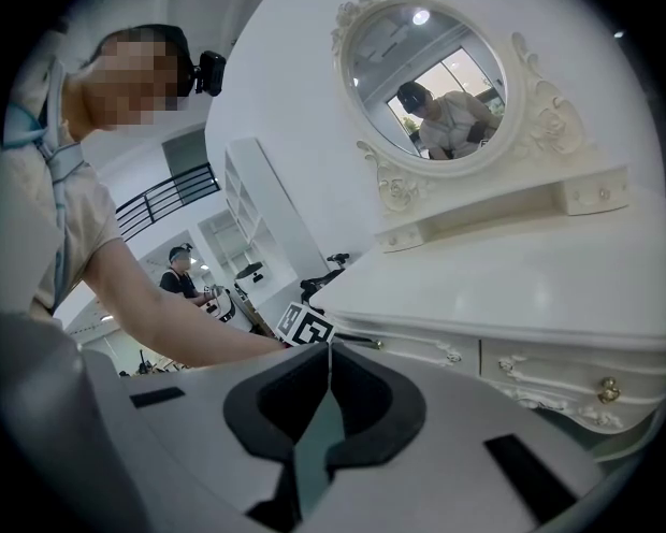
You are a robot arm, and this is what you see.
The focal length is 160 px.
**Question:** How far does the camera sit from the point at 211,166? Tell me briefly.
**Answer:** 104.3 inches, roughly.

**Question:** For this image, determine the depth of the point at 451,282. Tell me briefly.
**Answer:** Around 10.2 inches.

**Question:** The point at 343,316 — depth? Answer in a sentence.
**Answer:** Its depth is about 14.7 inches.

